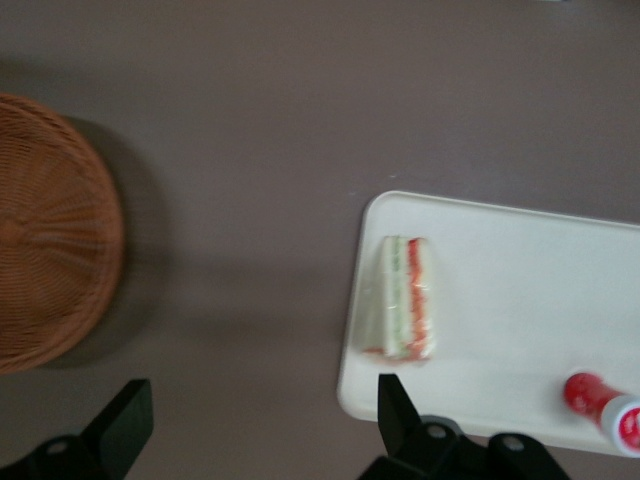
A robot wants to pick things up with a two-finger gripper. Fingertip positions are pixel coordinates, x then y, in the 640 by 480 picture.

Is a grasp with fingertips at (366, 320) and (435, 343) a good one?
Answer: Yes

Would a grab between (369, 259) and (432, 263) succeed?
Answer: No

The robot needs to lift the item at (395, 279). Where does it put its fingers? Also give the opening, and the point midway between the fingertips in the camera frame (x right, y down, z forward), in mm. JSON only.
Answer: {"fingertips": [[360, 318], [443, 340]], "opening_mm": 89, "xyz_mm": [82, 87, 399]}

